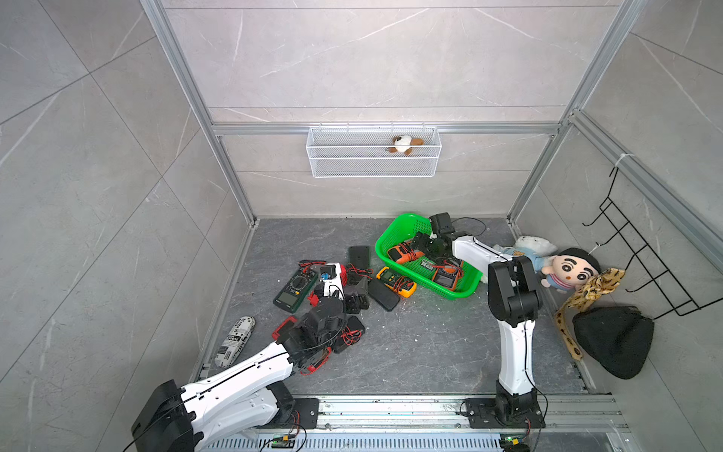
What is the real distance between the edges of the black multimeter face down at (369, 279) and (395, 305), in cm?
12.8
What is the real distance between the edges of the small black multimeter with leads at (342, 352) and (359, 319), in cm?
11.0
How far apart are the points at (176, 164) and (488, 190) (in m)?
1.122
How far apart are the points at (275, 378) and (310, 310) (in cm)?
13.8
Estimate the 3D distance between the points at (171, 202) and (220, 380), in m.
0.555
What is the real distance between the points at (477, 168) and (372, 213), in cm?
47.0
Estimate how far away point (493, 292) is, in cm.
59.5
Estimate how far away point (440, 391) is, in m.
0.789
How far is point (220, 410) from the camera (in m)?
0.458
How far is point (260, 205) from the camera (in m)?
1.225
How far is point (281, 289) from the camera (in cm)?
97.6
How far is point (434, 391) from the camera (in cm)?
78.9
